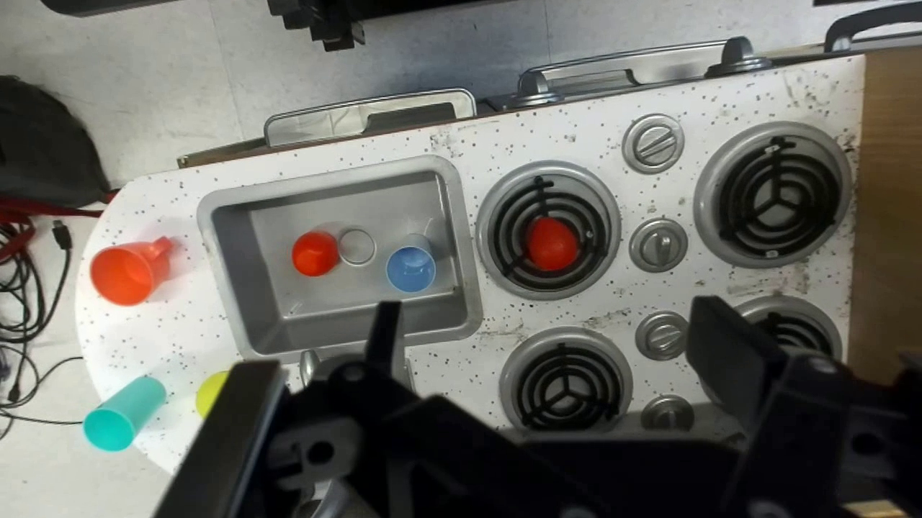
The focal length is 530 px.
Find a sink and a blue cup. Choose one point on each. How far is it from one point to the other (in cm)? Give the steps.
Sink: at (462, 238), depth ≈ 49.4 cm
Blue cup: at (411, 267), depth ≈ 49.9 cm
Difference across the image ≈ 5.5 cm
Depth difference = 49.9 − 49.4 = 0.5 cm
Total distance = √(difference across the image² + depth difference²) = √(5.5² + 0.5²) = 5.5 cm
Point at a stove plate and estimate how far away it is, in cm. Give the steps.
Location: (496, 208)
Edges: (483, 260), (613, 200)
Apparent size = √((613 − 483)² + (260 − 200)²) = 143 px
Real size ≈ 12.9 cm
Distance = focal length × real size ÷ apparent size = 530 × 12.9 ÷ 143 = 47.8 cm
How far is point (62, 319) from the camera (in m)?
1.074
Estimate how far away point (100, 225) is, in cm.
48.4
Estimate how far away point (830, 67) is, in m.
0.436
